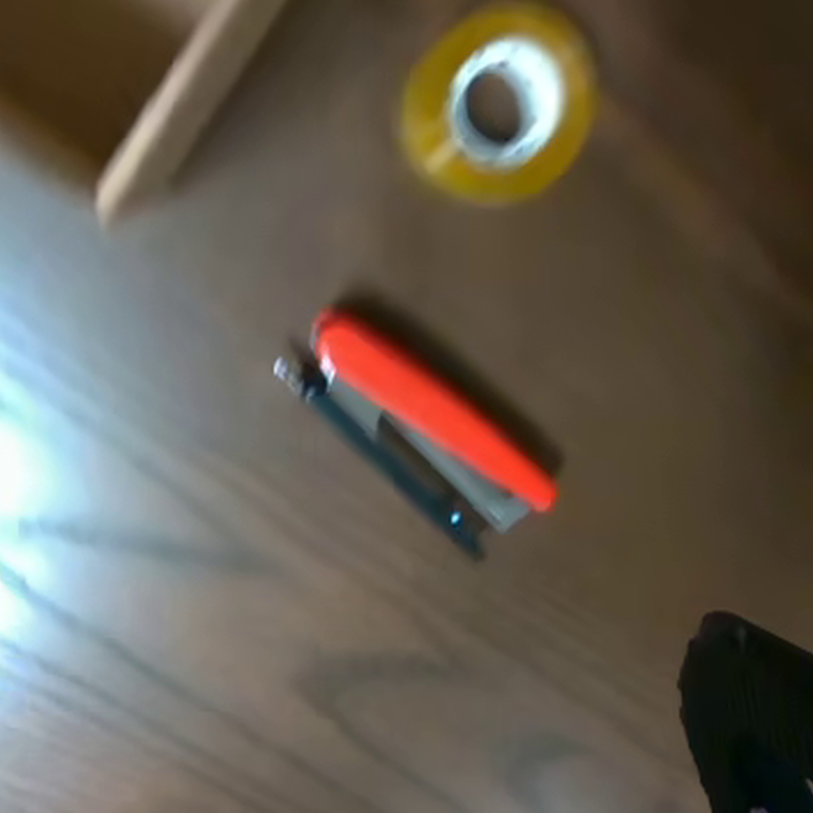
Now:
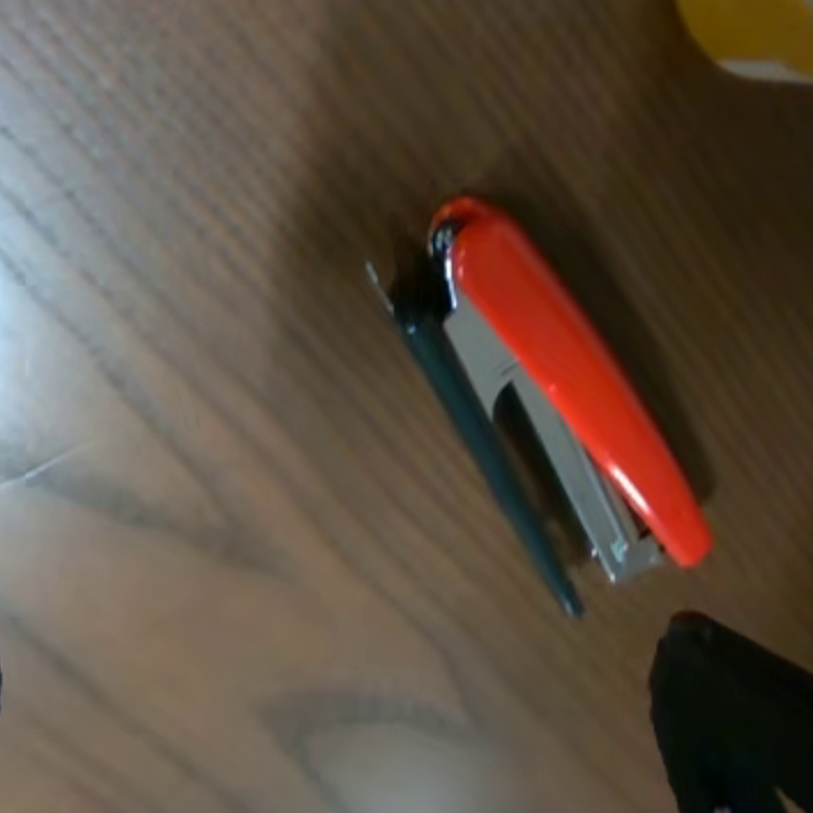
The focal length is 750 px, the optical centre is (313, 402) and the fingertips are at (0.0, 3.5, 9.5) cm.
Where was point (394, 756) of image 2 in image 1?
[402, 699]
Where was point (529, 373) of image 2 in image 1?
[386, 406]
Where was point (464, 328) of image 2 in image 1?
[341, 387]
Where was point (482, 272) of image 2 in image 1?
[339, 351]
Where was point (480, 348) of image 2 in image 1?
[358, 399]
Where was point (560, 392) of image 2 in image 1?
[412, 415]
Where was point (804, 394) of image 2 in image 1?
[600, 382]
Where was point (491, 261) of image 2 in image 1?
[342, 343]
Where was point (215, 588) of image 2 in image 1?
[238, 593]
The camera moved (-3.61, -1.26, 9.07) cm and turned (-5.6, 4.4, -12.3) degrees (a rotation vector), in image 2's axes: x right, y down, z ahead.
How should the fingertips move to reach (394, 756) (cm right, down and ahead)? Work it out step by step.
In image 1: (402, 699)
Lens distortion: small
Without the rotation = (402, 699) rotated by (5.6, -4.4, 12.3) degrees = (287, 622)
Disparity in y = 622 − 756 = -134 px
Pixels from centre = 622 − 402 = 220 px
Depth = (focal length × move down − pixels from centre × move ahead) ÷ disparity = (750 × (-1.26) − 220 × 9.07) ÷ (-134) = (-945 − 1995.4) ÷ (-134) = -2940.4 ÷ (-134) = 21.9 cm
Right of the camera = (x − centre x) × depth ÷ focal length = (394 − 313) × 21.9 ÷ 750 = 2.4 cm
Down from the camera = (y − centre y) × depth ÷ focal length = (756 − 402) × 21.9 ÷ 750 = 10.3 cm
Offset = (right, down, depth) − fingertips = (2.4, 10.3, 21.9) − (0.0, 3.5, 9.5) = (2.4, 6.8, 12.4) cm
Would the fingertips close on that exact spot? no
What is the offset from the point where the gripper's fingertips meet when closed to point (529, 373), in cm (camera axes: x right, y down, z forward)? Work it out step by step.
In image 1: (386, 406)
Lens distortion: small
Without the rotation = (386, 406) rotated by (5.6, -4.4, 12.3) degrees = (334, 342)
Disparity in x = 334 − 529 = -195 px
Pixels from centre = 334 − 313 = 21 px
Depth = (focal length × move right − pixels from centre × move ahead) ÷ disparity = (750 × (-3.61) − 21 × 9.07) ÷ (-195) = (-2707.5 − 190.47) ÷ (-195) = -2897.97 ÷ (-195) = 14.9 cm
Right of the camera = (x − centre x) × depth ÷ focal length = (529 − 313) × 14.9 ÷ 750 = 4.3 cm
Down from the camera = (y − centre y) × depth ÷ focal length = (373 − 402) × 14.9 ÷ 750 = -0.6 cm
Offset = (right, down, depth) − fingertips = (4.3, -0.6, 14.9) − (0.0, 3.5, 9.5) = (4.3, -4.1, 5.4) cm
Would the fingertips close on that exact spot? no
